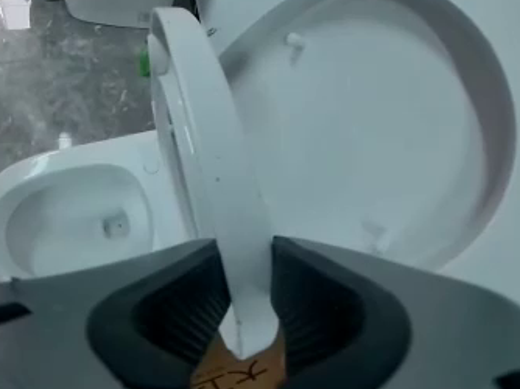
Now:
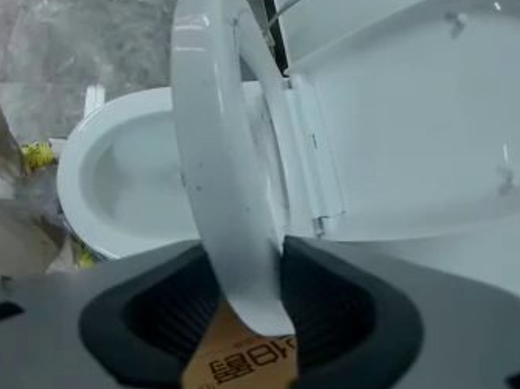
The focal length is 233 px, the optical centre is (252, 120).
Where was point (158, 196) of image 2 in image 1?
[78, 248]
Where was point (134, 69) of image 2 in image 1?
[65, 123]
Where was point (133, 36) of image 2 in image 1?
[64, 91]
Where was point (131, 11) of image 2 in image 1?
[63, 66]
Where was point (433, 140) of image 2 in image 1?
[286, 190]
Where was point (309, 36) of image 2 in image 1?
hidden
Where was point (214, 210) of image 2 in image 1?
moved
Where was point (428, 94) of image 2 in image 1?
[275, 135]
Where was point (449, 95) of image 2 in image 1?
[294, 135]
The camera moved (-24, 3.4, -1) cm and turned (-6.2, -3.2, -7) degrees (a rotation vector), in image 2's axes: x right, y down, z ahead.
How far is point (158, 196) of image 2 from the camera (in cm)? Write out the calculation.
Match in image 1: (78, 248)
Lens distortion: too large to triangulate
Depth ≈ 58.7 cm
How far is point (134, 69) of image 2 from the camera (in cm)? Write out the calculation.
Match in image 1: (65, 123)
Lens distortion: too large to triangulate
Depth ≈ 83.2 cm
